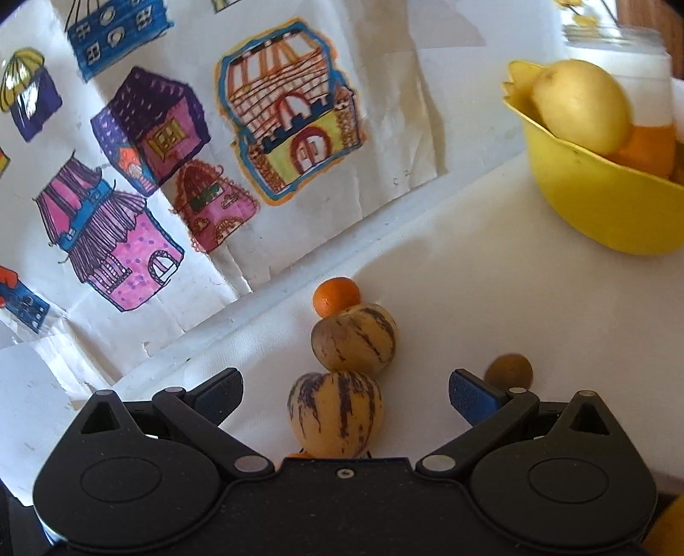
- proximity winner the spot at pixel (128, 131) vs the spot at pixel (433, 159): spot at pixel (128, 131)
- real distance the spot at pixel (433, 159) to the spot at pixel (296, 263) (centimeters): 13.8
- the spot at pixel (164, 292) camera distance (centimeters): 19.6
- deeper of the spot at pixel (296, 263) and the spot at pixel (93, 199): spot at pixel (296, 263)
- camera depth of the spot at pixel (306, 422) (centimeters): 14.8
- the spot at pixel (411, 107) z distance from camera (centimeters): 19.6
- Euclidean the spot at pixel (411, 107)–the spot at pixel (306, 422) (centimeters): 21.2
